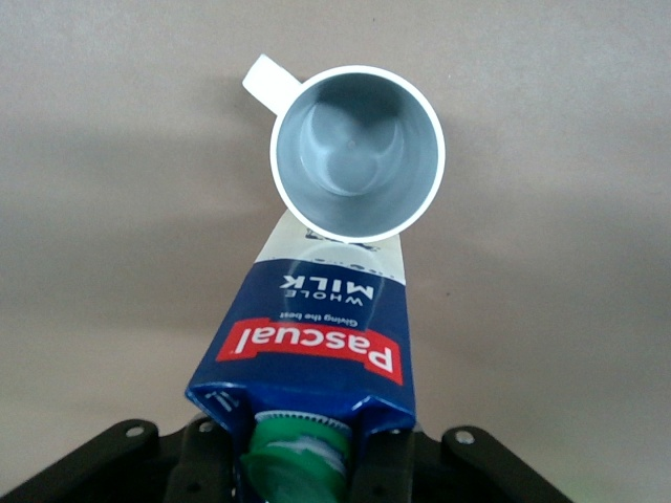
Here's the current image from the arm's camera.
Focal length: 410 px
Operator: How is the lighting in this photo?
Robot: Fairly dim, with soft shadows.
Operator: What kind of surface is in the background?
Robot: The background is a plain, light brown surface.
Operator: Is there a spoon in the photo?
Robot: No, there is no spoon in the photo.
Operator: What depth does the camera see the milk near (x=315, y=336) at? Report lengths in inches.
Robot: Looks like 4.7 inches.
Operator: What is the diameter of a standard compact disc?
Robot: A standard compact disc is 12 centimetres across.
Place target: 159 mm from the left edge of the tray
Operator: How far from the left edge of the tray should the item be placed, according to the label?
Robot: The label says it should be placed 159 mm from the left edge of the tray.
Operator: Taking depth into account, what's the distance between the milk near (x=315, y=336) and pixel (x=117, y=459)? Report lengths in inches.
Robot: Somewhere around 2.3 inches.
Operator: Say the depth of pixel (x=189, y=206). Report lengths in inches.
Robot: Pixel (x=189, y=206) sits about 11.7 inches away.
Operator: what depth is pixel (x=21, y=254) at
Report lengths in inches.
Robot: It's 12.2 inches away.
